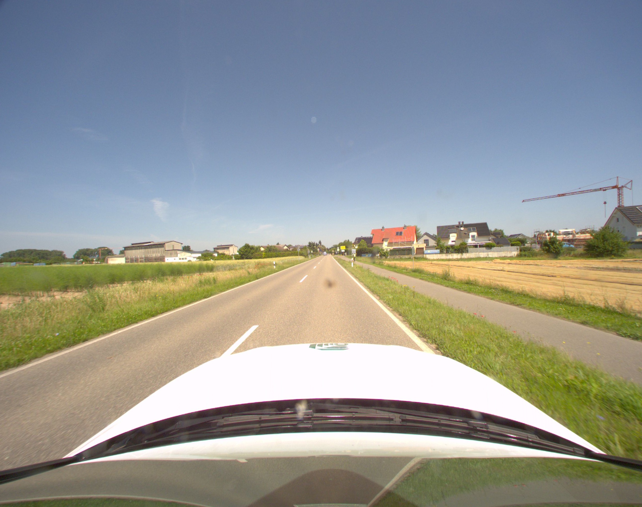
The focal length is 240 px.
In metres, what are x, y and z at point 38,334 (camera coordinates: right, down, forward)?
(-6.06, 1.72, 5.08)

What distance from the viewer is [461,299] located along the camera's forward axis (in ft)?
30.7

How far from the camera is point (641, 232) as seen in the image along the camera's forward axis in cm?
5862

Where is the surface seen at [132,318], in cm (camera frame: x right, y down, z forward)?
(-493, 169, 615)

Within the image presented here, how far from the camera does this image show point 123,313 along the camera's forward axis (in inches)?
261

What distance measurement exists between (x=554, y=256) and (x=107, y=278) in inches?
2874

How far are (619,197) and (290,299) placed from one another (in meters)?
119

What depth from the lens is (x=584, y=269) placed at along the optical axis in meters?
24.4

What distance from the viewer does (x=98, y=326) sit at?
551cm

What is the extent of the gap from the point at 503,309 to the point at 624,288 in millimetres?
10521

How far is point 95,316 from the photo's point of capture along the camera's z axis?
6.55 m

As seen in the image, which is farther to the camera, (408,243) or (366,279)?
(408,243)

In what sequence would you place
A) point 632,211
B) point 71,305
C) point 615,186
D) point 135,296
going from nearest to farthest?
point 71,305
point 135,296
point 632,211
point 615,186

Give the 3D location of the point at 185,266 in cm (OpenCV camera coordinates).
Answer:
(-1729, 173, 2969)

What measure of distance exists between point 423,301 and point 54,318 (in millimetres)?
10648

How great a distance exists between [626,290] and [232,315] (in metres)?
17.8

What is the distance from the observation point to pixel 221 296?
981cm

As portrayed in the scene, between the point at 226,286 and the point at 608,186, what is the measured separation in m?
121

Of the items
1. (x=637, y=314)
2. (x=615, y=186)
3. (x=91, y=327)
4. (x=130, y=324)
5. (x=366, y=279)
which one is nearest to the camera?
(x=91, y=327)

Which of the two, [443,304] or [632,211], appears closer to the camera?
[443,304]

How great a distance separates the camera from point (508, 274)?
20.0 meters

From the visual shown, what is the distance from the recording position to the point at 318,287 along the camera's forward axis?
10504 millimetres

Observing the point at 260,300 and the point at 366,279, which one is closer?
the point at 260,300
